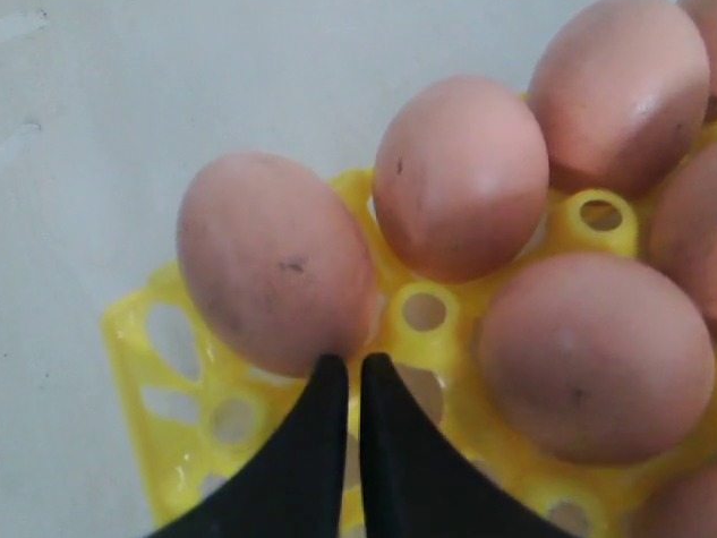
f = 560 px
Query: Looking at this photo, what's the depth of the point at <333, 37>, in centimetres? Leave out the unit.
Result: 24.5
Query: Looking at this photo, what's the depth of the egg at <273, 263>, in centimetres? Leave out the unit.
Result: 11.3
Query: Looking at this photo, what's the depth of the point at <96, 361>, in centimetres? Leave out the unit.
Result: 18.5
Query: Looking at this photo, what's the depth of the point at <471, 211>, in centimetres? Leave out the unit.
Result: 11.7
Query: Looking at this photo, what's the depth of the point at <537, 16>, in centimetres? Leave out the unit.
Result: 23.6
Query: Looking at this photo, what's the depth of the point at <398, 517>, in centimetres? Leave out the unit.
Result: 6.5
